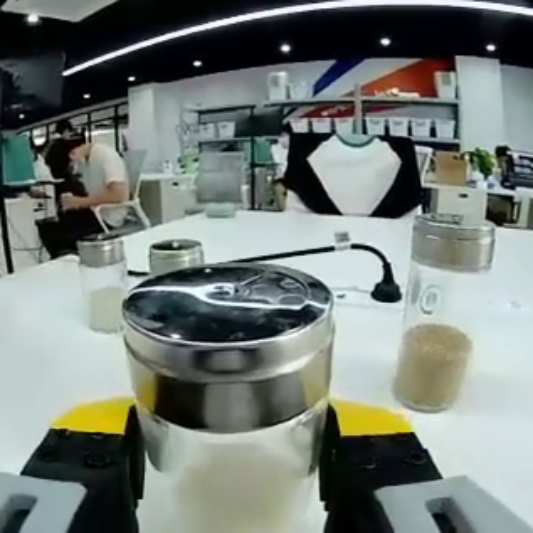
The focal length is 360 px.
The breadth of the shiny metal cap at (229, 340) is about 0.05 meters.
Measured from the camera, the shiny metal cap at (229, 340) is 0.07 meters away.
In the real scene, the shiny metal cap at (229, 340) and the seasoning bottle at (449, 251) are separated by 0.15 meters, point to point.
